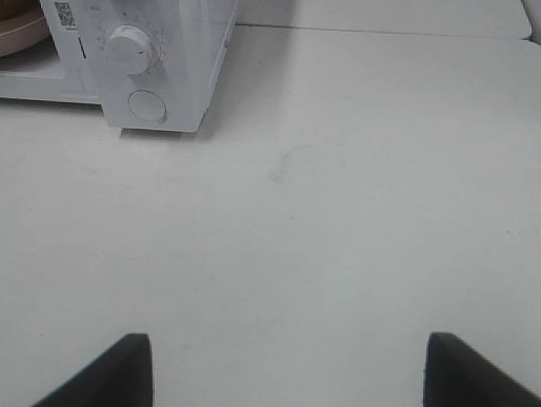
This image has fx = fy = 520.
- end effector approach offset of the button seen at (147, 105): 16.3 inches.
- in-plane offset from the gripper's centerline to the button seen at (147, 105): 5.0 inches to the left, then 0.2 inches up.
